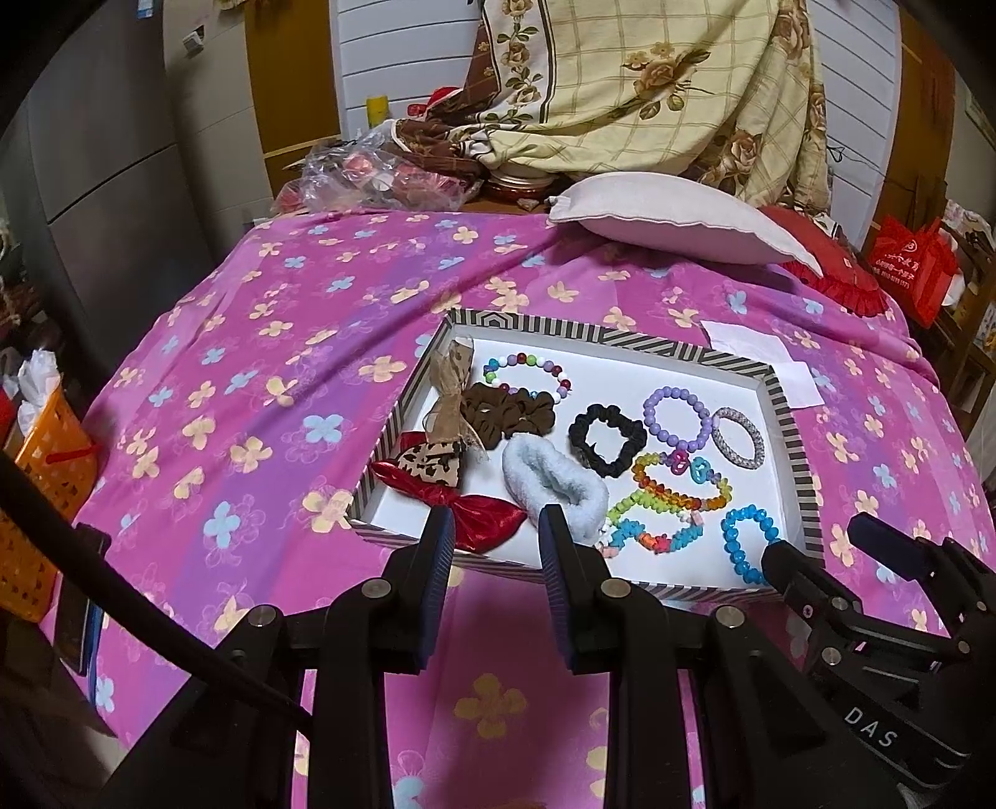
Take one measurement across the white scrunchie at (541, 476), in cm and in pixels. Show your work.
Real size ≈ 4.6 cm
Edges: (531, 521), (573, 460)
Size in the image = √((573 − 531)² + (521 − 460)²) = 74 px
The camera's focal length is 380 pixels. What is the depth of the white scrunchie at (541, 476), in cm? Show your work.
Distance = focal length × real size / size in the image = 380 × 4.6 / 74 = 23.6 cm
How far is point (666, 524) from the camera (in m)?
0.252
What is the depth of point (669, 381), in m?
0.343
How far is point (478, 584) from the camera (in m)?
0.230
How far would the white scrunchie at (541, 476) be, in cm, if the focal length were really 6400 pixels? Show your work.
Distance = focal length × real size / size in the image = 6400 × 4.6 / 74 = 397.8 cm
